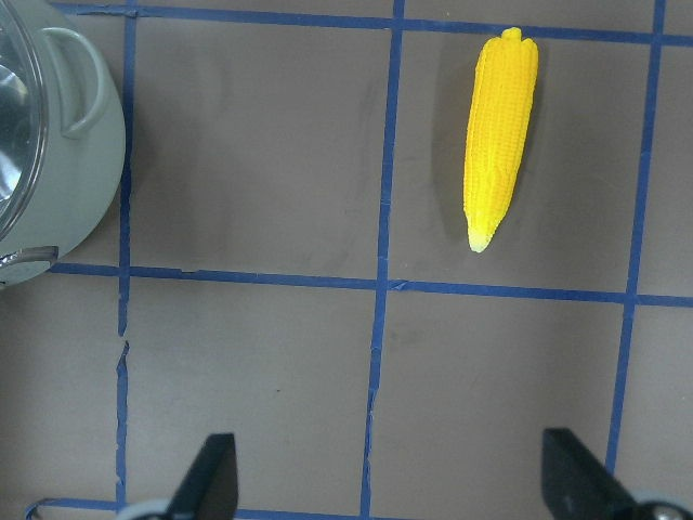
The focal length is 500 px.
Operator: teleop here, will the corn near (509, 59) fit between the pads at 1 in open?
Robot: Nope.
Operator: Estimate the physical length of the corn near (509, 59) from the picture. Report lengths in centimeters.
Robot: ~18.9 cm.
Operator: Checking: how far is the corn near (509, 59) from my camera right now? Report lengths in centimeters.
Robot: ~40.7 cm.
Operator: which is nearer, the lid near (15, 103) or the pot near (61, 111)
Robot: The pot.
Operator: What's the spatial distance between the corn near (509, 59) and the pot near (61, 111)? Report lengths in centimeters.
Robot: ~33.8 cm.
